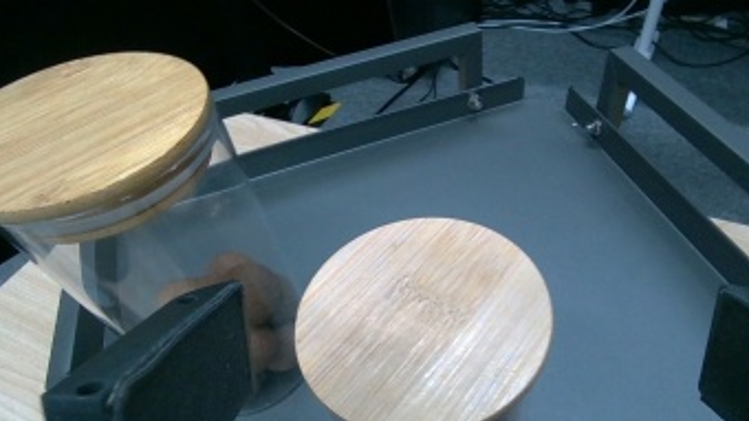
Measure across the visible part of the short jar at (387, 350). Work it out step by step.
True size ~ 6.1 cm
Opposite edges: (297, 323), (524, 391)
Size in the image = sqrt((524 - 297)**2 + (391 - 323)**2) = 237 px
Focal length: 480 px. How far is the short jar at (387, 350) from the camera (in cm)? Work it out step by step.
Distance = focal length * true size / size in the image = 480 * 6.1 / 237 = 12.4 cm
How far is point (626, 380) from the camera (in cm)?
19.8
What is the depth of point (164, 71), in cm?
13.4
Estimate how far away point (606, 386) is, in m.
0.197
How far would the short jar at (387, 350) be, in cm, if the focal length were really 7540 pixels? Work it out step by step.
Distance = focal length * true size / size in the image = 7540 * 6.1 / 237 = 194.1 cm
